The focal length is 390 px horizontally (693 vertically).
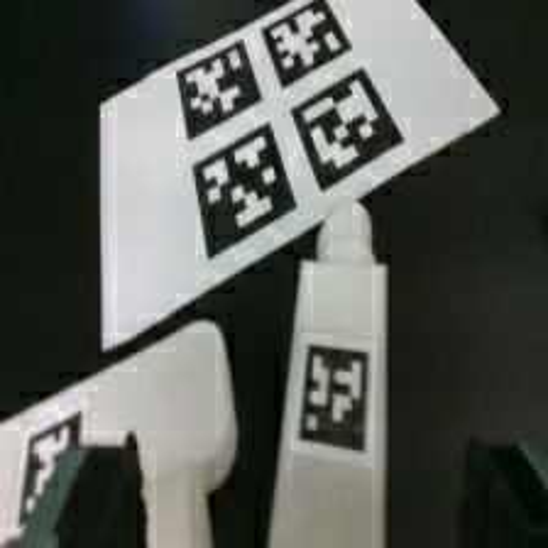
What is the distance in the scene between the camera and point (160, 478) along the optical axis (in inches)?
4.80

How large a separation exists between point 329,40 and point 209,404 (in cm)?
17.2

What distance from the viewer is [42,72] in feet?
0.96

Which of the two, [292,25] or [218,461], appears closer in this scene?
[218,461]

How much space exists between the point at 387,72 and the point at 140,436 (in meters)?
0.18

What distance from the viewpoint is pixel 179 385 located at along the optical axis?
139 mm

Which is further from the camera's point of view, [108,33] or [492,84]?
[108,33]

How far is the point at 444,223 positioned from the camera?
0.585ft

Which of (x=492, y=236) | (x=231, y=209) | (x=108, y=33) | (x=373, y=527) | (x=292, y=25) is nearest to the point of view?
(x=373, y=527)

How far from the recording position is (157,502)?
0.11 meters

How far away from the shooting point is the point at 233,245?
0.19 metres

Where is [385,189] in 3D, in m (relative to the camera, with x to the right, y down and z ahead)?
(0.053, -0.022, 0.192)

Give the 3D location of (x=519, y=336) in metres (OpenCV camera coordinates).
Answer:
(0.094, 0.015, 0.151)

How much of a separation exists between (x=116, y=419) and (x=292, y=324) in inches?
2.86

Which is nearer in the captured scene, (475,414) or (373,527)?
(373,527)

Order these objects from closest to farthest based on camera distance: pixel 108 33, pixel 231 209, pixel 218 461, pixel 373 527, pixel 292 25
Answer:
pixel 373 527, pixel 218 461, pixel 231 209, pixel 292 25, pixel 108 33

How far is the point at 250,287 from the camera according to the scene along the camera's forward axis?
0.591ft

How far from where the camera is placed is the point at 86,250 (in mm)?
207

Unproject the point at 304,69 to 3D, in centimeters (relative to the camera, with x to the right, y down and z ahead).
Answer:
(1.7, -7.1, 24.4)

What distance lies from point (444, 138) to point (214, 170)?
0.12 m

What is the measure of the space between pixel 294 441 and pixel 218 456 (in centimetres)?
2.9

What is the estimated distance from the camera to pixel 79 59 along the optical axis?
29.2cm

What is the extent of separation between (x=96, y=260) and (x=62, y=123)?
9.2 cm
